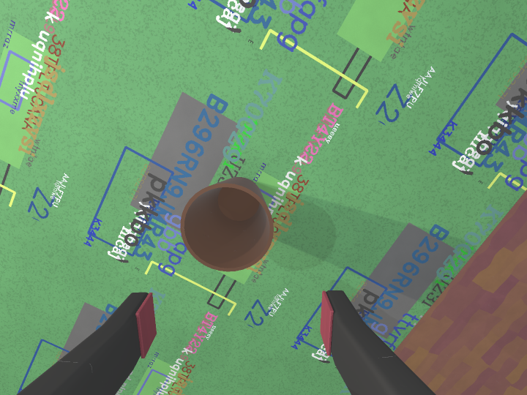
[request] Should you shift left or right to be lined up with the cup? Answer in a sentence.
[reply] Relative to my fingers, the cup is on my left.
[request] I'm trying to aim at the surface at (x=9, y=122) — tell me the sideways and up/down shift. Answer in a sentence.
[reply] You point straight at the surface at (x=9, y=122) after moving 24.3cm to the left and 9.2cm up.
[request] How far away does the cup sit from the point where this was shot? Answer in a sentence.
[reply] The z-distance from the camera to the cup is 29.2cm.
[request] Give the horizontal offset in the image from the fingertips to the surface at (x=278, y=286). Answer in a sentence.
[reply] The left/right displacement of the surface at (x=278, y=286) relative to the tool tip is 3.3cm to the right.
